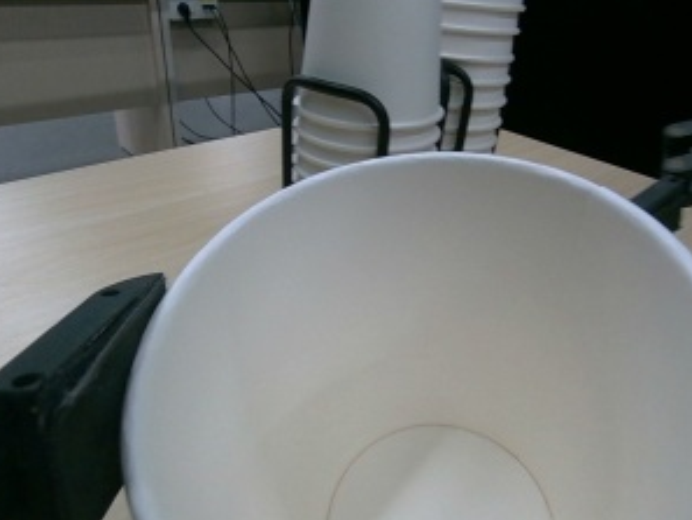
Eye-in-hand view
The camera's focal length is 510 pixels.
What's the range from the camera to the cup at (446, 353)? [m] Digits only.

0.108

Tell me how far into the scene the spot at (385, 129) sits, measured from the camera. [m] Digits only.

0.253

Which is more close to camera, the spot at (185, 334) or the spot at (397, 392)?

spot at (185, 334)

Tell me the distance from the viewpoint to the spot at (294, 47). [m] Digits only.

1.904

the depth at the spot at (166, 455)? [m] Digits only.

0.068

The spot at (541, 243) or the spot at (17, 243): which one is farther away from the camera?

spot at (17, 243)

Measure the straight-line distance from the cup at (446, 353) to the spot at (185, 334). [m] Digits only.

0.056

